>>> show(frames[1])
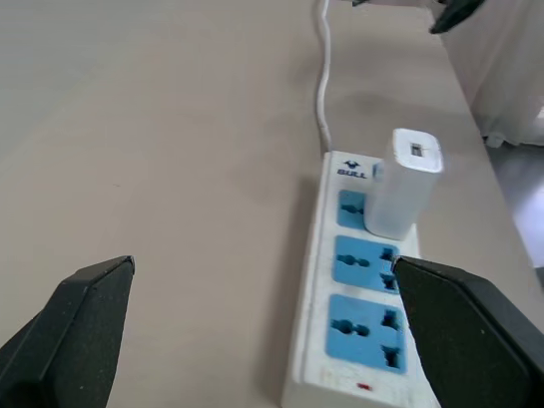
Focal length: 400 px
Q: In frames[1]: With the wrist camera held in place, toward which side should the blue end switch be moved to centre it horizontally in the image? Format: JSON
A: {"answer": "left"}
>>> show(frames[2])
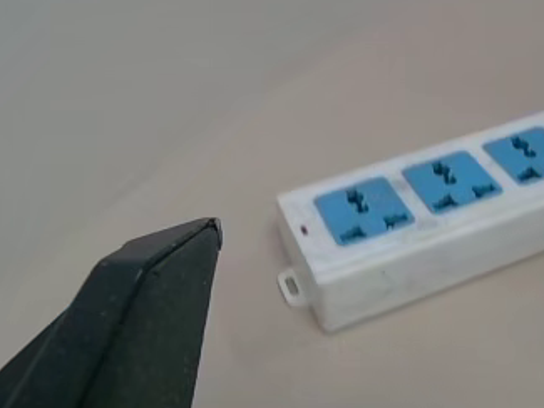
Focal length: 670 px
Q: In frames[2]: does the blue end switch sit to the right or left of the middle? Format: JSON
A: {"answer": "right"}
